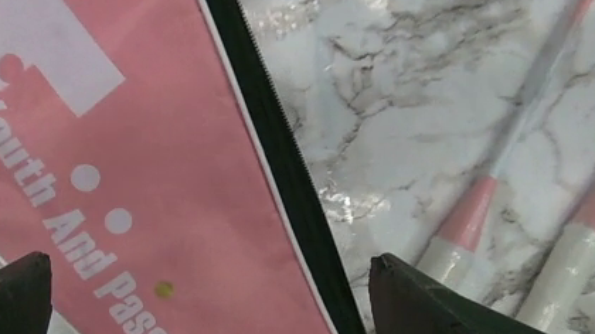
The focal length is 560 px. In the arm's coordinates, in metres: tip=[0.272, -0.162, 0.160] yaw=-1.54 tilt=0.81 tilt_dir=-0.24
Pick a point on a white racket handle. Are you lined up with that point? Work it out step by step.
White racket handle: pixel (578, 251)
Spot straight below the gripper: (161, 216)
Offset right in the picture ≈ 0.257 m
Offset up in the picture ≈ -0.036 m
Picture right, in the arm's axes = (cos(yaw), sin(yaw)) = (cos(-1.54), sin(-1.54)) = (0.031, -1.000)
Picture up, in the arm's axes = (-sin(yaw), cos(yaw)) = (1.000, 0.031)
Move = offset right · picture right + offset up · picture up = 0.257 · (0.031, -1.000) + (-0.036) · (1.000, 0.031) = (-0.028, -0.258) m
Goal = tip + move = (0.272, -0.162) + (-0.028, -0.258) = (0.244, -0.420) m
Distance to move = √((-0.028)² + (-0.258)²) = 0.260 m
Lined up (within 0.02 m)? 0.260 ≥ 0.02, so no
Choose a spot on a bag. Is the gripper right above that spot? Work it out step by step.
Bag: pixel (19, 17)
Spot straight below the gripper: (161, 216)
Offset right in the picture ≈ -0.055 m
Offset up in the picture ≈ 0.081 m
Picture right, in the arm's axes = (cos(yaw), sin(yaw)) = (cos(-1.54), sin(-1.54)) = (0.031, -1.000)
Picture up, in the arm's axes = (-sin(yaw), cos(yaw)) = (1.000, 0.031)
Move = offset right · picture right + offset up · picture up = -0.055 · (0.031, -1.000) + 0.081 · (1.000, 0.031) = (0.079, 0.058) m
Goal = tip + move = (0.272, -0.162) + (0.079, 0.058) = (0.351, -0.104) m
Distance to move = √(0.079² + 0.058²) = 0.098 m
Lined up (within 0.02 m)? 0.098 ≥ 0.02, so no
